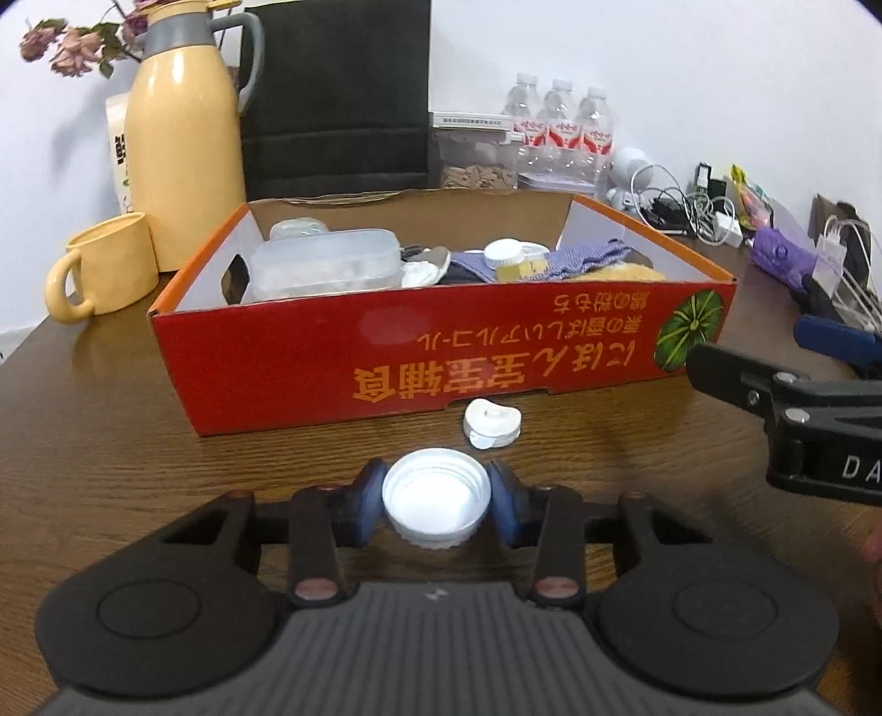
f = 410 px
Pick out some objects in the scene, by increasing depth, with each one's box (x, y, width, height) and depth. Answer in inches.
1. red cardboard box: [150, 189, 585, 246], 6.4 in
2. clear plastic container: [248, 229, 153, 72], 6.5 in
3. small white plastic piece: [463, 398, 58, 51], 7.5 in
4. blue cloth: [451, 239, 180, 44], 9.5 in
5. yellow mug: [45, 213, 114, 110], 11.1 in
6. yellow thermos jug: [125, 0, 138, 272], 12.7 in
7. clear food storage jar: [433, 112, 90, 77], 19.0 in
8. plastic water bottle: [503, 73, 44, 99], 21.1 in
9. plastic water bottle: [540, 79, 41, 98], 21.5 in
10. plastic water bottle: [573, 87, 42, 97], 21.6 in
11. small white plastic piece: [713, 211, 30, 37], 23.2 in

